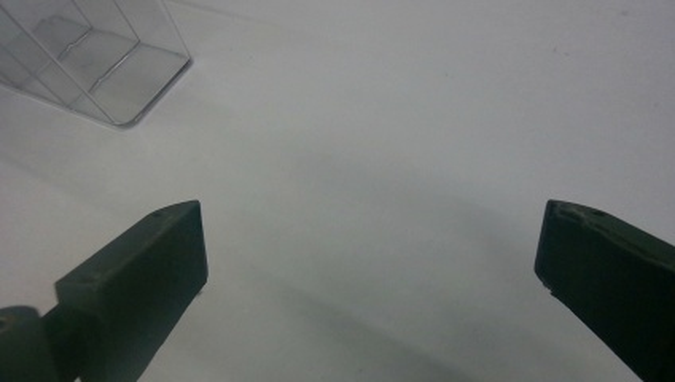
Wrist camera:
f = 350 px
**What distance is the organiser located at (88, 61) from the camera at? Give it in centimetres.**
21.2

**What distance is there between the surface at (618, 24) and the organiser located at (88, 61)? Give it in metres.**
0.307

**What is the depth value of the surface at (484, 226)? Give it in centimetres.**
13.7

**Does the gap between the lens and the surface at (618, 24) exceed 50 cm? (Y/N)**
N

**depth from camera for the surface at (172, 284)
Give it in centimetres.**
7.4

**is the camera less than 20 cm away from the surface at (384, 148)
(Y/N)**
Y

